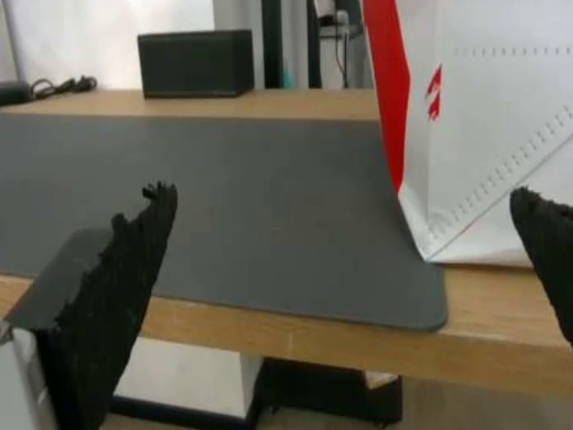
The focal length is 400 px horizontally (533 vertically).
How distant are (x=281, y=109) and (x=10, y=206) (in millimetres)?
407

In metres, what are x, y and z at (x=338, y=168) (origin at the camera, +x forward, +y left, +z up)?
(0.416, -0.055, 0.036)

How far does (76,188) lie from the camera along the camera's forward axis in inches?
17.10

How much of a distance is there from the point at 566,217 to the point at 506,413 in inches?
55.47

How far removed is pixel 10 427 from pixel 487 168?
22.6 centimetres

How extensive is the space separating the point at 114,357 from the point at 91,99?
0.878 meters

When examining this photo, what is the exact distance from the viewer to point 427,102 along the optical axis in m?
0.225

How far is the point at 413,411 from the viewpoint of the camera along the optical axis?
1276mm

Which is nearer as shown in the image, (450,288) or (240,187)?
(450,288)

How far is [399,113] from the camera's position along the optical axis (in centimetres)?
24.0

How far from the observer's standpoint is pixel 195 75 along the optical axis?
791mm

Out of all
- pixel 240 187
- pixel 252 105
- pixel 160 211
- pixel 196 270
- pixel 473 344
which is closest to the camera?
pixel 160 211

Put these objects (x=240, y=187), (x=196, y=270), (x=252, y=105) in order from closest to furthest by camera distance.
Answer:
(x=196, y=270)
(x=240, y=187)
(x=252, y=105)

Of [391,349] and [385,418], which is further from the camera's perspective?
[385,418]

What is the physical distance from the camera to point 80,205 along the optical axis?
396 mm

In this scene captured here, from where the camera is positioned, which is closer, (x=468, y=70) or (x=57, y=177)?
(x=468, y=70)

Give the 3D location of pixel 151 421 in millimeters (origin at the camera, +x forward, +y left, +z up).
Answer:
(1309, 426, -492)

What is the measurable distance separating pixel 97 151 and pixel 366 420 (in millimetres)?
1018

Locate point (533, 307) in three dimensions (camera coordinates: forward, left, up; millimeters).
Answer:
(210, -135, -38)

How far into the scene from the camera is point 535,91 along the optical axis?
20.4 centimetres

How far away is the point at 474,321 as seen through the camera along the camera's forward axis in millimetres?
205

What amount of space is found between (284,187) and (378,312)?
0.188 meters

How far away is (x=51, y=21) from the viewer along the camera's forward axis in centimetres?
98.4
